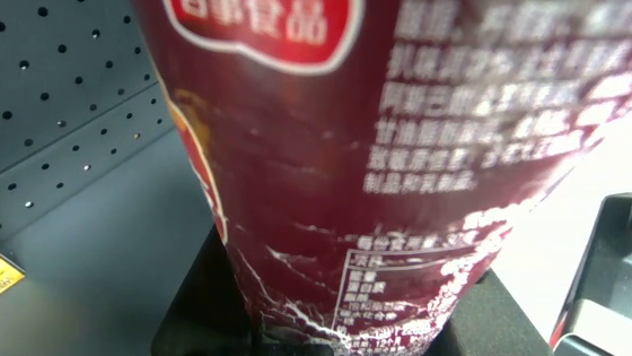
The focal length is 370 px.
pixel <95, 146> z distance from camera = 29 cm
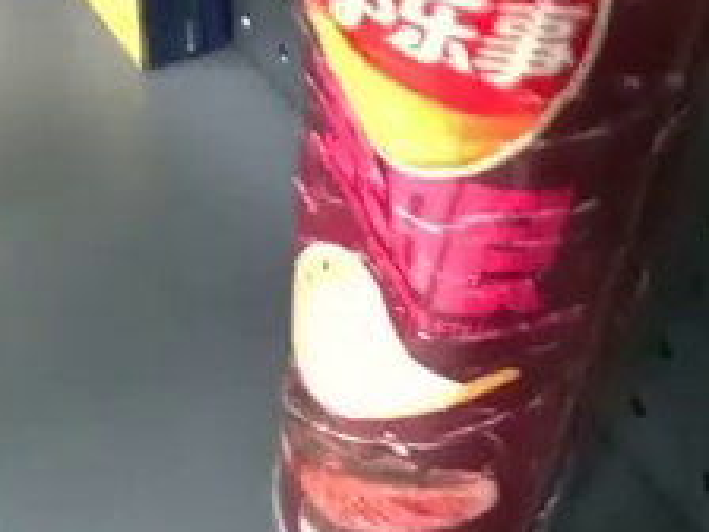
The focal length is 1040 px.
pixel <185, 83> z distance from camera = 37 cm
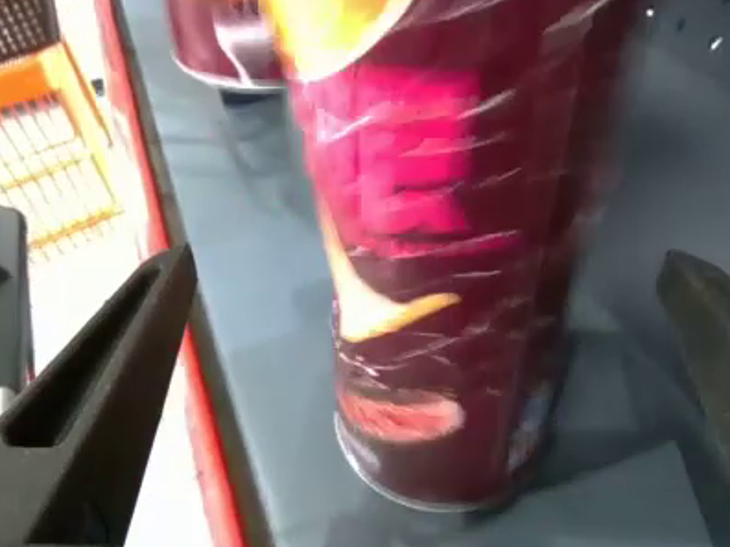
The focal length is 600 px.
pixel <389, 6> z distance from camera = 8 cm
